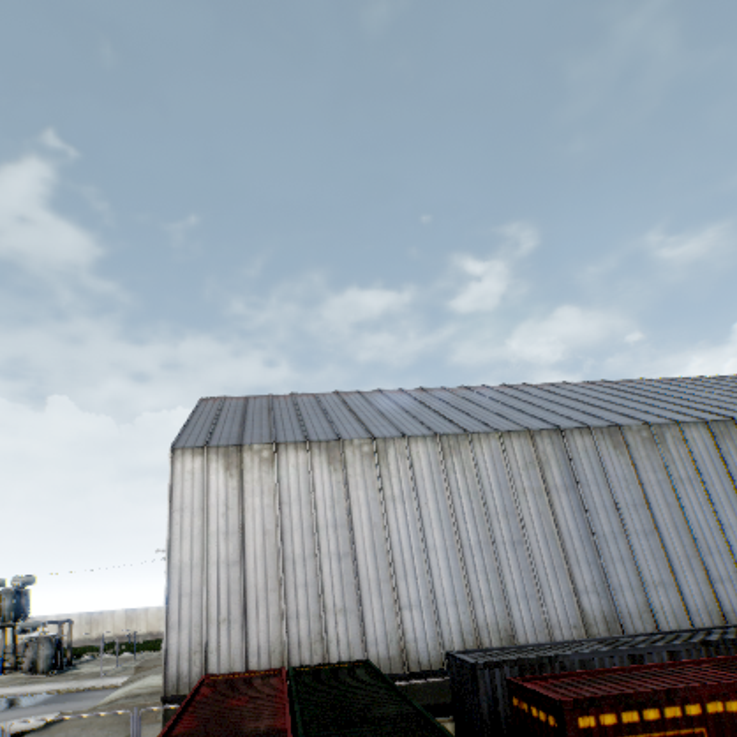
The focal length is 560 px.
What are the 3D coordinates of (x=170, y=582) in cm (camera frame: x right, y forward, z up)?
(-753, 2002, -820)

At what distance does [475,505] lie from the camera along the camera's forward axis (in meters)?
23.6

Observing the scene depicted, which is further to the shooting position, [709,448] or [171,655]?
[709,448]

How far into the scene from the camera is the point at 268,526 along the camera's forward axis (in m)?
21.8

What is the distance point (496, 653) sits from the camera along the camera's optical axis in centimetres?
1718

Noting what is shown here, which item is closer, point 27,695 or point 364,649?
point 364,649

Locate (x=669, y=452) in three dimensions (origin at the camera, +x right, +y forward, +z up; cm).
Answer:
(1361, 2636, -406)

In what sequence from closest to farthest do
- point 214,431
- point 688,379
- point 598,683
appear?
point 598,683
point 214,431
point 688,379

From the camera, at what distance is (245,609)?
65.1 ft

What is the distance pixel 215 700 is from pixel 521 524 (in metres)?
14.7

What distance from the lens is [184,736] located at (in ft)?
32.3

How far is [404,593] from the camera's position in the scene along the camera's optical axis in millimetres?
21030

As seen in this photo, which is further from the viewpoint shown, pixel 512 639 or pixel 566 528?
pixel 566 528

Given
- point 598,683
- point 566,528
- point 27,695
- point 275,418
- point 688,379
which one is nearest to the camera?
point 598,683

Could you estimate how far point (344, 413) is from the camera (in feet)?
99.1

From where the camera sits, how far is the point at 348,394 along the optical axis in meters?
36.5

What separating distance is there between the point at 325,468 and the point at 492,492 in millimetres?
7235

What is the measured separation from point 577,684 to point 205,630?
1297cm

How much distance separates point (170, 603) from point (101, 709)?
9.00 metres

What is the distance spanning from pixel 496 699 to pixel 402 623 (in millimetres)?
5998

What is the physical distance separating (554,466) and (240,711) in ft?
58.3

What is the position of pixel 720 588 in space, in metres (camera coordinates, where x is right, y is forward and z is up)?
(14.28, 22.96, -9.12)

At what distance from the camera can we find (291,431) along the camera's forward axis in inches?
1029
